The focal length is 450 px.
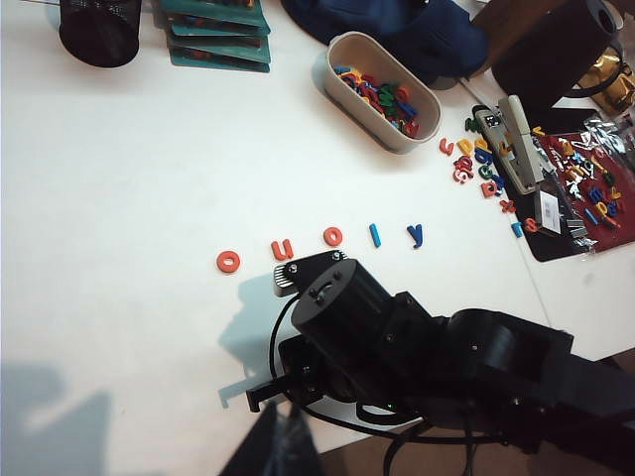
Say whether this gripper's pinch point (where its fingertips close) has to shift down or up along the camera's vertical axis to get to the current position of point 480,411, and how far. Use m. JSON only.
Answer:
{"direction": "down", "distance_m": 0.054}

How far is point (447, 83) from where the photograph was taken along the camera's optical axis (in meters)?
0.77

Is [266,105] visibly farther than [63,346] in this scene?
Yes

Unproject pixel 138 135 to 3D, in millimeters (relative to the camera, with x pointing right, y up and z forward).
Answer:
(-210, 116, 507)

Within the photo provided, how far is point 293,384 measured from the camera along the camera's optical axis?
376 mm

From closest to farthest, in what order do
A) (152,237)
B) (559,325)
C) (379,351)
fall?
(379,351) → (152,237) → (559,325)

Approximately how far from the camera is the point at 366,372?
279mm

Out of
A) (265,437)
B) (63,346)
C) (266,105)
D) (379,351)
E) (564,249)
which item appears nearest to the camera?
(265,437)

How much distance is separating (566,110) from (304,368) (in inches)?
30.74

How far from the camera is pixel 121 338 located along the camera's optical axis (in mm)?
423

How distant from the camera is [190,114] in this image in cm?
54.4

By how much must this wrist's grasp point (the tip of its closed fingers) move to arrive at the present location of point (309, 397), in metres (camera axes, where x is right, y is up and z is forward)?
(-0.005, -0.098, 0.294)

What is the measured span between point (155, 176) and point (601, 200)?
2.441 ft

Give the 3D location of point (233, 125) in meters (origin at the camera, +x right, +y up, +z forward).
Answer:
(-0.115, 0.142, 0.564)

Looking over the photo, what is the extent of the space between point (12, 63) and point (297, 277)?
15.22 inches

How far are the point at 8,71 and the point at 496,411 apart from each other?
553 mm

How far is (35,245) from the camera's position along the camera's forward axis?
0.42m

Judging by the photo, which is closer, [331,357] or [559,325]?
[331,357]

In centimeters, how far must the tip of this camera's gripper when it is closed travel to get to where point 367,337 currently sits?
18.3

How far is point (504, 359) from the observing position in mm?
245

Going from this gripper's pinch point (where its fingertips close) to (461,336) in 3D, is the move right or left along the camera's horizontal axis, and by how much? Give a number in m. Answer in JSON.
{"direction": "right", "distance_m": 0.089}

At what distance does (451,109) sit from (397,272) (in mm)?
332

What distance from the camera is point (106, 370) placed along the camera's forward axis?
408mm

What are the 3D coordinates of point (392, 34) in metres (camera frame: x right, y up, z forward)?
(0.096, 0.297, 0.655)

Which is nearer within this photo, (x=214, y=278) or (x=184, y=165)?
(x=214, y=278)

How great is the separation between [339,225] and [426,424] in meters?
0.32

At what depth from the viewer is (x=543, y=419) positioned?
9.27 inches
